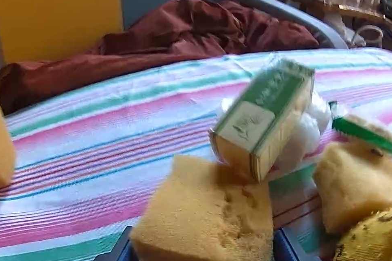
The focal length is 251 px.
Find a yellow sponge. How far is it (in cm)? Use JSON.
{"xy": [208, 228], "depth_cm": 10.7}
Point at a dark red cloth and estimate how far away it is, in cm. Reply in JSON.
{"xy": [193, 29], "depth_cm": 40.1}
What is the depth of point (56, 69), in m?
0.234
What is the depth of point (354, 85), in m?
0.284
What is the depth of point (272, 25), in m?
0.475
